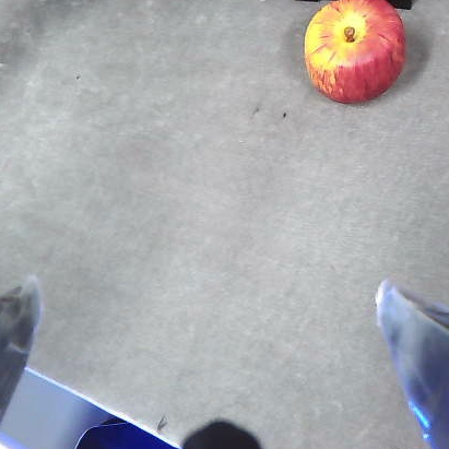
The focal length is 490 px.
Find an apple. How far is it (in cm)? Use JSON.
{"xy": [355, 37], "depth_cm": 33.8}
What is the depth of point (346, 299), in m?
0.326
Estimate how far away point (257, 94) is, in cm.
41.6
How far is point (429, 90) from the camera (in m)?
0.372
